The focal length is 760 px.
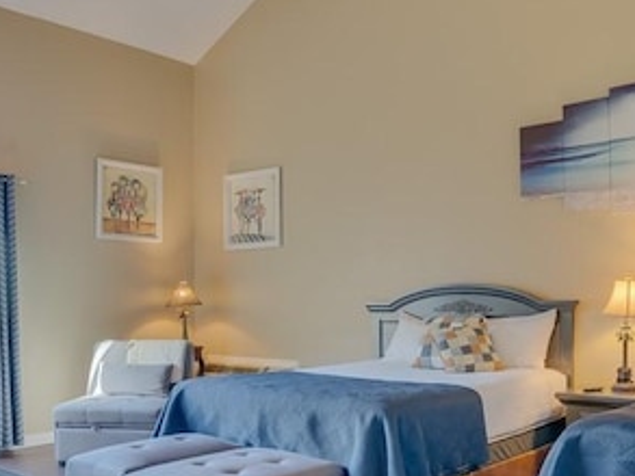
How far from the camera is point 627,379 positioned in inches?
175

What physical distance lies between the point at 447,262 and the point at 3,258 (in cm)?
329

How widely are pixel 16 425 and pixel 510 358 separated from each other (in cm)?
367

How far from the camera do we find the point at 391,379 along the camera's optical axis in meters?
4.20

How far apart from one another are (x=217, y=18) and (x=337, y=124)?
158 centimetres

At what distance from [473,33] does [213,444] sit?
339 centimetres

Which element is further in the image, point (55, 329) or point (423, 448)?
point (55, 329)

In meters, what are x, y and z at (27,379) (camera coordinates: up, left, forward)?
(-1.12, 2.28, 5.84)

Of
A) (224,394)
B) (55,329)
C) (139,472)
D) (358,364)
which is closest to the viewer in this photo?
(139,472)

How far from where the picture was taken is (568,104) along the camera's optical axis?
16.3 ft

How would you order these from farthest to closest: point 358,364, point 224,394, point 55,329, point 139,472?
point 55,329
point 358,364
point 224,394
point 139,472

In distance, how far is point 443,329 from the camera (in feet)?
15.8

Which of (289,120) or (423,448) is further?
(289,120)

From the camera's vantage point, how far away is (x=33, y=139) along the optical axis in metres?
6.03

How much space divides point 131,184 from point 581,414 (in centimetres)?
420

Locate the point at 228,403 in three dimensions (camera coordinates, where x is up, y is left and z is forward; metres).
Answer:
(-0.87, 0.47, 3.89)

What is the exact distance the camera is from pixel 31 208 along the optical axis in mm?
5976

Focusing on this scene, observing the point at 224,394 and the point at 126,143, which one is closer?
the point at 224,394

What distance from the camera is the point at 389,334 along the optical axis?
5.67 meters

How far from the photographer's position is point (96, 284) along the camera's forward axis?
20.8ft

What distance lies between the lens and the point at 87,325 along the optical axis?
6.25m

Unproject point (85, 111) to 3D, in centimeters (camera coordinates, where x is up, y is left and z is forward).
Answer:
(103, 192, 639)

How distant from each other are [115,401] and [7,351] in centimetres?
111
